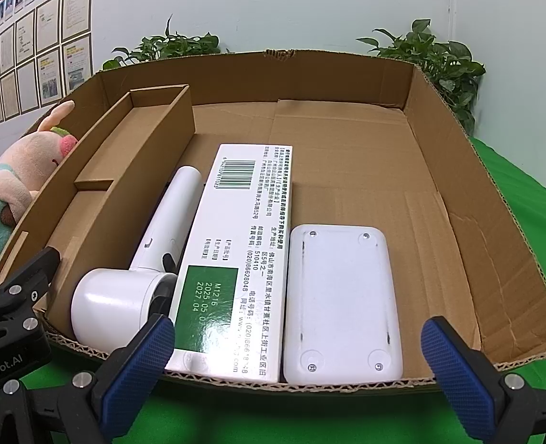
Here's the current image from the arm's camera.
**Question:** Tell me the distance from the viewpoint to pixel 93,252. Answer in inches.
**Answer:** Depth: 6.1 inches.

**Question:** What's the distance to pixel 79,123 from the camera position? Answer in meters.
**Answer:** Around 0.328 meters.

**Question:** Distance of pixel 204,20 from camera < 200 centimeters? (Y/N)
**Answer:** Y

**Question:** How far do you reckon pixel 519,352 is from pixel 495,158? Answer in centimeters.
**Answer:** Just about 63.0 centimeters.

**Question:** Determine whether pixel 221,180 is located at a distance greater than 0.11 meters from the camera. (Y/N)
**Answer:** Y

